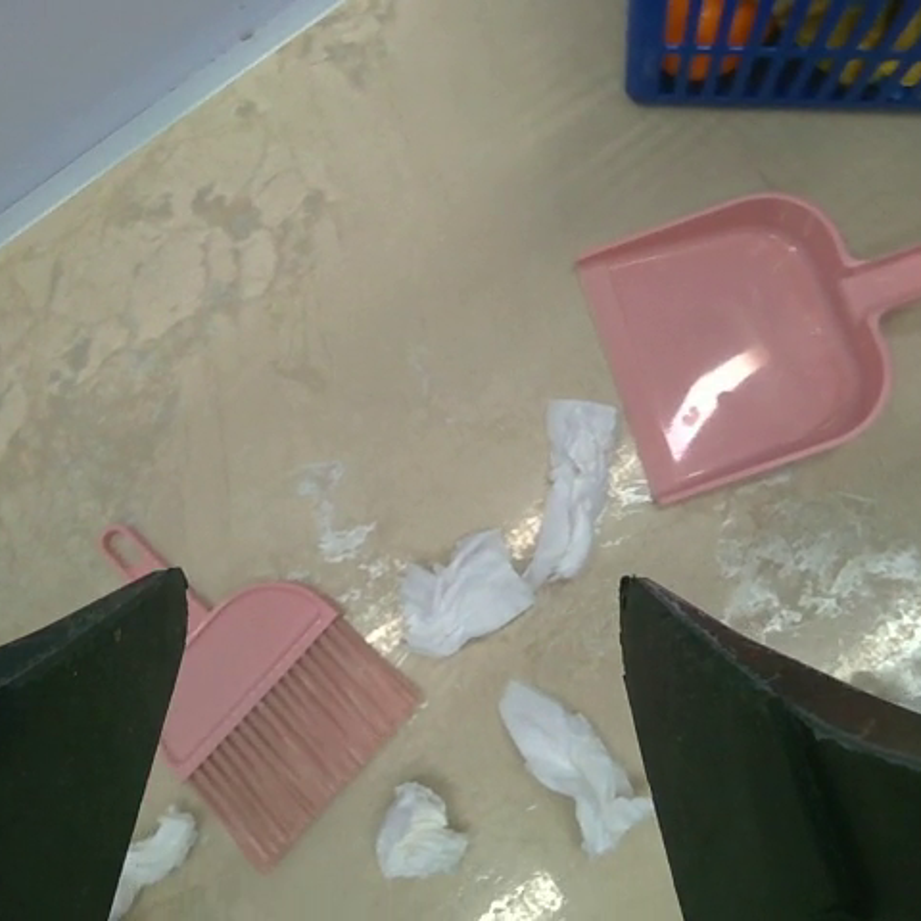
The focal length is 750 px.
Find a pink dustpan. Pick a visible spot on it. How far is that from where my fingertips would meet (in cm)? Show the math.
Where the fingertips would meet: pixel (398, 590), depth ≈ 14.8 cm
Pink dustpan: pixel (737, 315), depth ≈ 40.3 cm
Ahead = object depth - fingertip depth = 40.3 - 14.8 = 25.5 cm
Right of the fingertips ≈ 16.9 cm
Down from the fingertips ≈ -10.6 cm
Total distance = sqrt(ahead^2 + right^2 + down^2) = sqrt(25.5^2 + 16.9^2 + (-10.6)^2) = 32.4 cm
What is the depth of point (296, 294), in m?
0.437
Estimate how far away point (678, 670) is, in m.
0.108
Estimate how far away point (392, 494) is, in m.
0.409
